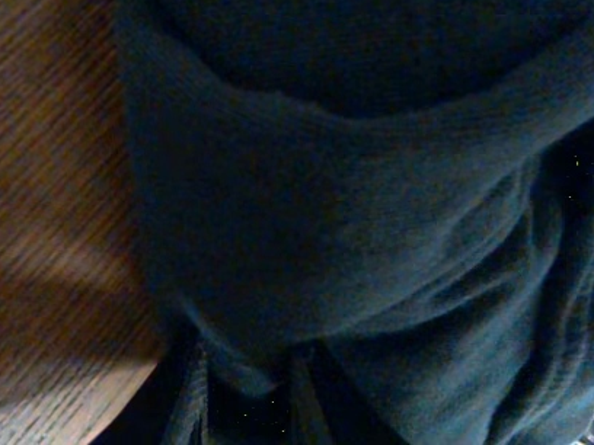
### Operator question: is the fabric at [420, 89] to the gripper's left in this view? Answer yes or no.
no

